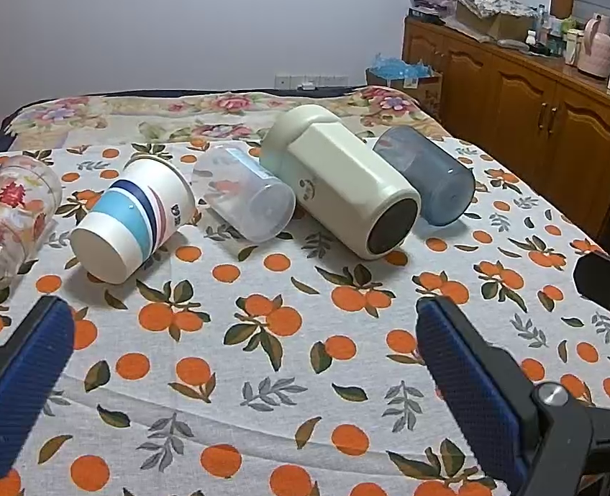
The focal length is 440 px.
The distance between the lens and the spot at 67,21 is 1.74 m.
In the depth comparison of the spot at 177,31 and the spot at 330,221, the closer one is the spot at 330,221.
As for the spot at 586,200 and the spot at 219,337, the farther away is the spot at 586,200.
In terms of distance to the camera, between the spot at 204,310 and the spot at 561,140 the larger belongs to the spot at 561,140.
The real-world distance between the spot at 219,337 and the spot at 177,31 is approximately 2.11 m.
